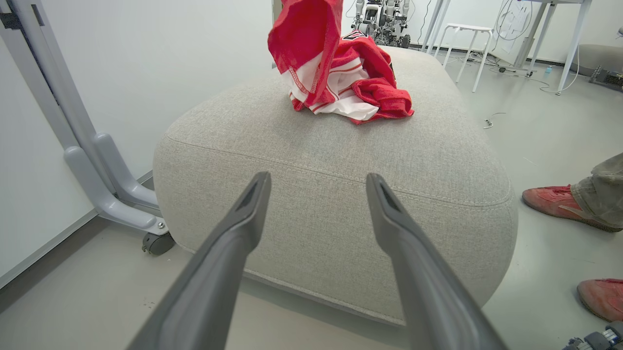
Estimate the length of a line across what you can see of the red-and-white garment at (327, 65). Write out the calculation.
Physical span ≈ 14.1 cm
Edge pixels: (287, 83), (376, 45)
Span in the image = √((376 - 287)² + (83 - 45)²) = 97 px
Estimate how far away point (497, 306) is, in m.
0.483
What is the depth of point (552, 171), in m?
0.934
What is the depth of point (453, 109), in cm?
41.9
